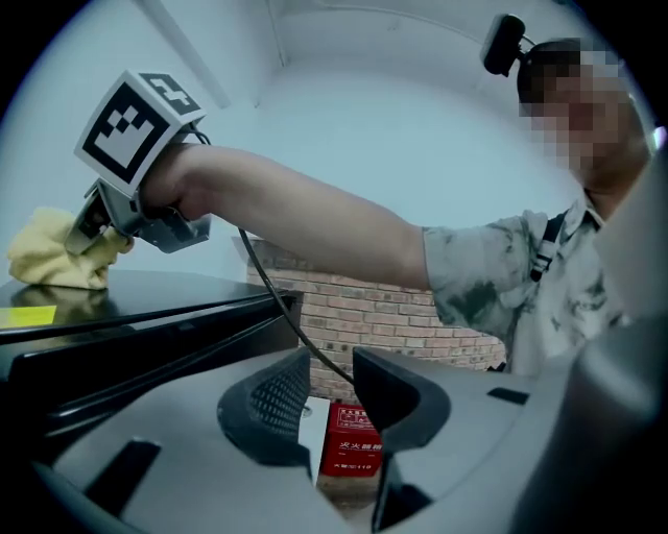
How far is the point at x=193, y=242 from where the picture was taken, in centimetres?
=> about 14.0 cm
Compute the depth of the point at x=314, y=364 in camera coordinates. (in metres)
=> about 0.786 m
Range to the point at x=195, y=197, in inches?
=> about 4.4 in
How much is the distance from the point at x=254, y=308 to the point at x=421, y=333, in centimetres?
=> about 86.1 cm
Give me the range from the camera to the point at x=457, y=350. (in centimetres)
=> about 72.6 cm
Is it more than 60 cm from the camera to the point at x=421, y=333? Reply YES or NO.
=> YES
